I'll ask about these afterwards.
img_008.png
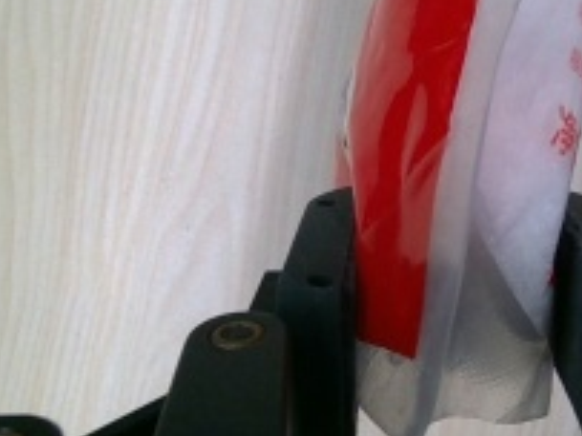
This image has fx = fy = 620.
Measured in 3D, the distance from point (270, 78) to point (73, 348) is 17.2 cm.
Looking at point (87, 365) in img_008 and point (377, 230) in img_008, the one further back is point (87, 365) in img_008.
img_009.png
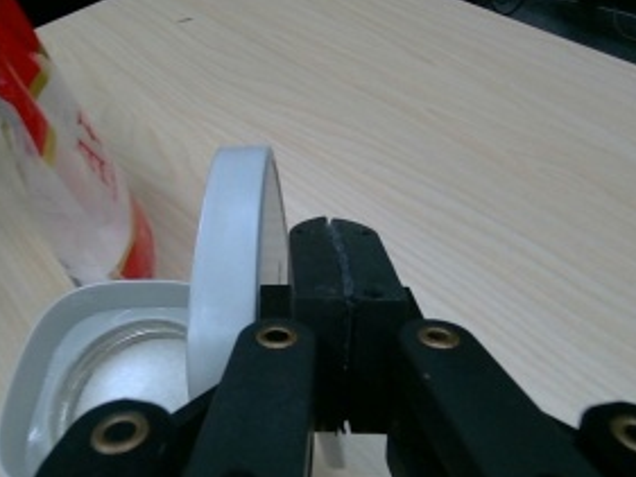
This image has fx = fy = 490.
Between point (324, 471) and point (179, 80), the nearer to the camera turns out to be point (324, 471).
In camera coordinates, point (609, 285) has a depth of 29.8 cm.
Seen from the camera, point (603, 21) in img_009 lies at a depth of 154.3 cm.
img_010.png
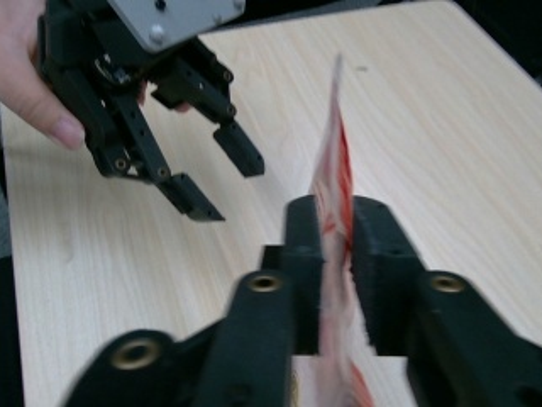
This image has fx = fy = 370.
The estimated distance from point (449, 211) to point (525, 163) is 12.2 cm.
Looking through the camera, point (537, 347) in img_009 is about 27.5 cm away.
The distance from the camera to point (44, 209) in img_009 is 19.2 cm.
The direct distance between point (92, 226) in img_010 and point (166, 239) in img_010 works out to 6.2 cm.
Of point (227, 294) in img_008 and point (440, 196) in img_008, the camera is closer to point (440, 196) in img_008.
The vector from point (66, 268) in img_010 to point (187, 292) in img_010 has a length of 9.4 cm.
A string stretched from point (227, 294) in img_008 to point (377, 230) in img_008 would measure 24.1 cm.
